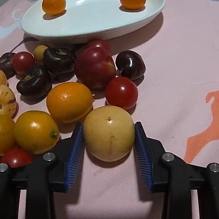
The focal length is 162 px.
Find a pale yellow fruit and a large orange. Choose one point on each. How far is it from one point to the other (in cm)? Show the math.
Pale yellow fruit: at (108, 132), depth ≈ 9.9 cm
Large orange: at (69, 102), depth ≈ 12.4 cm
Offset in the image plane ≈ 3.5 cm
Depth offset = 12.4 - 9.9 = 2.5 cm
Distance = √(offset in the image plane² + depth offset²) = √(3.5² + 2.5²) = 4.3 cm
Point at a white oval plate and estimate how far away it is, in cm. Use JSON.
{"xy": [134, 23], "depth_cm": 17.7}
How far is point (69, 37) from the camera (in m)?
0.18
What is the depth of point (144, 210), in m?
0.09
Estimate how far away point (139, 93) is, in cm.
15.6
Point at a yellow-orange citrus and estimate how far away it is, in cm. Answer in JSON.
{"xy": [36, 131], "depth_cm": 10.6}
